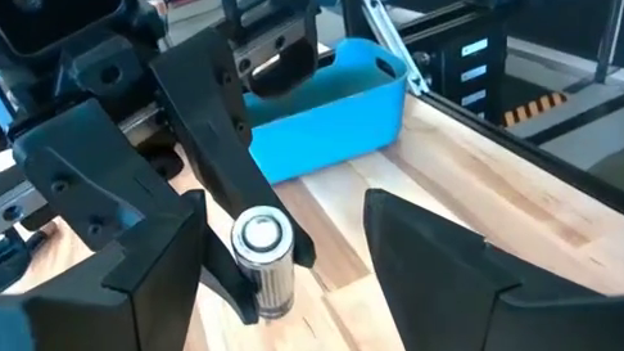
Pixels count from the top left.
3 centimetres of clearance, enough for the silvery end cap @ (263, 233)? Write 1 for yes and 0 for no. 1
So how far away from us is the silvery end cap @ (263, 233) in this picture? Depth: 10.5 centimetres.
